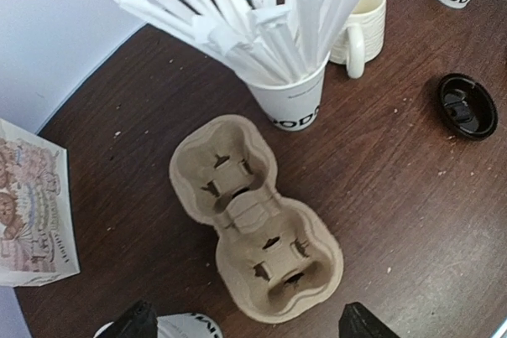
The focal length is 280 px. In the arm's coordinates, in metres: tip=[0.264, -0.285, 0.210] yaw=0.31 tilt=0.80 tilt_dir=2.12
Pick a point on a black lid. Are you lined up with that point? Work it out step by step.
Black lid: pixel (468, 111)
Going straight down, the gripper lands at: (292, 290)
Gap right in the image: about 0.230 m
Gap up in the image: about 0.181 m
Image right, in the arm's axes = (cos(yaw), sin(yaw)) = (cos(0.31), sin(0.31)) = (0.952, 0.305)
Image up, in the arm's axes = (-sin(yaw), cos(yaw)) = (-0.305, 0.952)
Move = gap right * image right + gap up * image up = 0.230 * (0.952, 0.305) + 0.181 * (-0.305, 0.952) = (0.164, 0.242) m
New position = tip + move = (0.264, -0.285) + (0.164, 0.242) = (0.428, -0.043) m
Distance to move = sqrt(0.164^2 + 0.242^2) = 0.292 m
Lined up (within 0.02 m)? 0.292 >= 0.02, so no
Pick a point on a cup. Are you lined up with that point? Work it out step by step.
Cup: pixel (358, 44)
Going straight down, the gripper lands at: (292, 290)
Gap right in the image: about 0.088 m
Gap up in the image: about 0.232 m
Image right, in the arm's axes = (cos(yaw), sin(yaw)) = (cos(0.31), sin(0.31)) = (0.952, 0.305)
Image up, in the arm's axes = (-sin(yaw), cos(yaw)) = (-0.305, 0.952)
Move = gap right * image right + gap up * image up = 0.088 * (0.952, 0.305) + 0.232 * (-0.305, 0.952) = (0.013, 0.248) m
New position = tip + move = (0.264, -0.285) + (0.013, 0.248) = (0.277, -0.037) m
Distance to move = sqrt(0.013^2 + 0.248^2) = 0.248 m
Lined up (within 0.02 m)? 0.248 >= 0.02, so no
